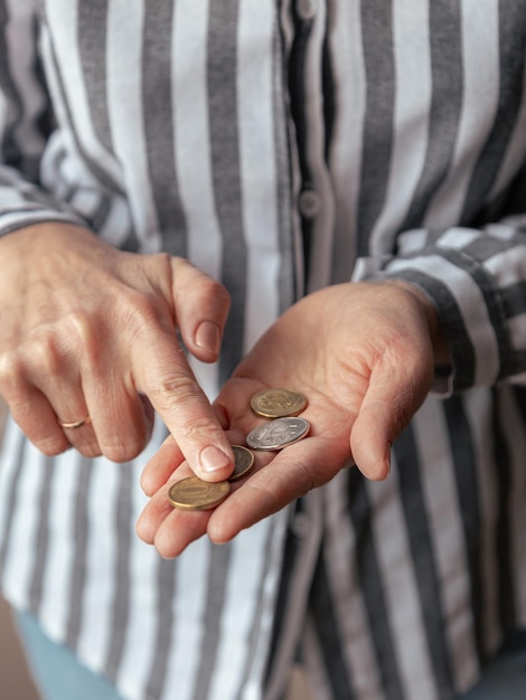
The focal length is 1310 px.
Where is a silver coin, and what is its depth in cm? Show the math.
Pixel: (278, 433)
Opposite edges: (246, 442), (309, 425)
Size in pixels = sqrt((309 - 246)**2 + (442 - 425)**2) = 65 px
Real size ~ 2.4 cm
Distance from the camera = focal length * real size / size in pixels = 1310 * 2.4 / 65 = 48.4 cm
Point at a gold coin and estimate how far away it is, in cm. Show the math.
Pixel: (197, 493)
Opposite edges: (168, 495), (229, 490)
Size in pixels = sqrt((229 - 168)**2 + (495 - 490)**2) = 61 px
Real size ~ 2.1 cm
Distance from the camera = focal length * real size / size in pixels = 1310 * 2.1 / 61 = 45.1 cm
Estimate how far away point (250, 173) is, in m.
0.574
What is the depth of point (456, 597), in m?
0.633
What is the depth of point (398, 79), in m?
0.558
